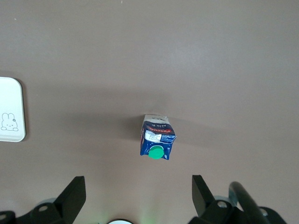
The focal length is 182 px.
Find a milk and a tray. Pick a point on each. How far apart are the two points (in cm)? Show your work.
Milk: at (158, 137), depth: about 40.0 cm
Tray: at (11, 112), depth: about 60.1 cm
Offset in the image plane: about 48.6 cm
Depth offset = 60.1 - 40.0 = 20.1 cm
Straight-line distance = sqrt(offset in the image plane^2 + depth offset^2) = sqrt(48.6^2 + 20.1^2) = 52.6 cm
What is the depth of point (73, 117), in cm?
60.5
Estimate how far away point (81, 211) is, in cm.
68.9
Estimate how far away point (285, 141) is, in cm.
59.9
